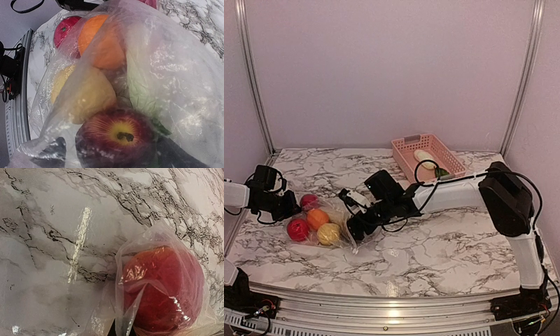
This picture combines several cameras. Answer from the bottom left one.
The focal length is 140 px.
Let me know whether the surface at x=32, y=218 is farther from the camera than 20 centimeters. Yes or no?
no
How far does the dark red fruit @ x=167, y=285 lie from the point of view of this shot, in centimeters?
About 9.2 centimeters from the camera.
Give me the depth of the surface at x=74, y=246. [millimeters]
108 millimeters from the camera.
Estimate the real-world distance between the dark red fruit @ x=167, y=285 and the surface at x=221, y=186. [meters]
About 0.385 meters.
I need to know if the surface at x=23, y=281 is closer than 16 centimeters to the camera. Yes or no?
yes
